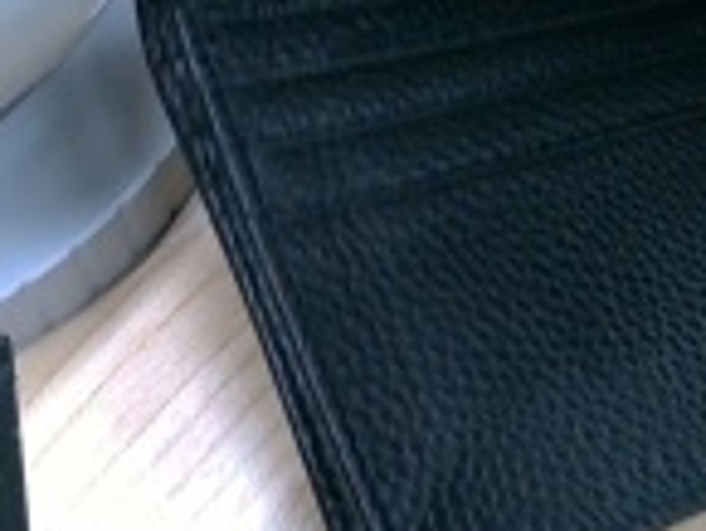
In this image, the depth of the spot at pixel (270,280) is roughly 13.6 cm.
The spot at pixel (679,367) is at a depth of 14.6 cm.
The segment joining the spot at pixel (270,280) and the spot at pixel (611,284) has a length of 4.8 cm.
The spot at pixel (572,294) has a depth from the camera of 14.6 cm.
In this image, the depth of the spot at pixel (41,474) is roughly 16.2 cm.
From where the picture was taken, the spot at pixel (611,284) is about 14.8 cm away.
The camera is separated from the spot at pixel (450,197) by 14.1 cm.
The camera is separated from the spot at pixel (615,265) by 14.9 cm.
